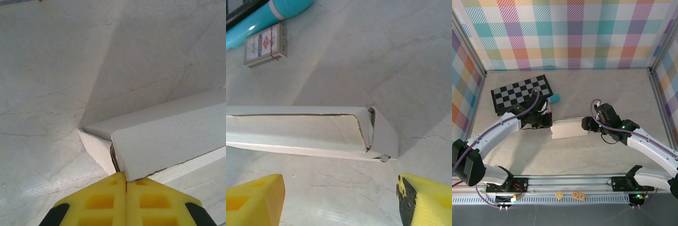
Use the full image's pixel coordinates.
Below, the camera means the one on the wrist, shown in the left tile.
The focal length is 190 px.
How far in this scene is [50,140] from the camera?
0.675 ft

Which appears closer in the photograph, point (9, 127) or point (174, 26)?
point (9, 127)

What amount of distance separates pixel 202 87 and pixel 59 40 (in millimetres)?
202

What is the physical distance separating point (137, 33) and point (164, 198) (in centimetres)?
20.1

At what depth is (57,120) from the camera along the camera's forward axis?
205 mm

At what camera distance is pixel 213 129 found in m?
0.10

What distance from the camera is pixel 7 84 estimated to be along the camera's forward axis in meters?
0.19

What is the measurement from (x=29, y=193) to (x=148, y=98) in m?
0.17

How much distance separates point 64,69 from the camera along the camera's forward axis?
20.1 cm

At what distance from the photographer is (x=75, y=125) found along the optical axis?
0.21 m

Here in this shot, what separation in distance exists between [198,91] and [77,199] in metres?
0.25

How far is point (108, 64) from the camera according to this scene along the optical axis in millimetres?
216

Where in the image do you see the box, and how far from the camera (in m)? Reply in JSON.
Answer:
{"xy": [188, 131], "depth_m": 0.098}

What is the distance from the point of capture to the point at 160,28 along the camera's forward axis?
231 millimetres

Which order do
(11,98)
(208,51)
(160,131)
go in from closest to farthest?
(160,131)
(11,98)
(208,51)

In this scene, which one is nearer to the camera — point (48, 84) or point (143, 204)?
point (143, 204)

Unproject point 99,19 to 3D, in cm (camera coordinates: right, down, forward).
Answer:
(-1.4, -10.4, 20.6)

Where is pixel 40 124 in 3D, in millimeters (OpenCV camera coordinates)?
(-76, 12, 201)
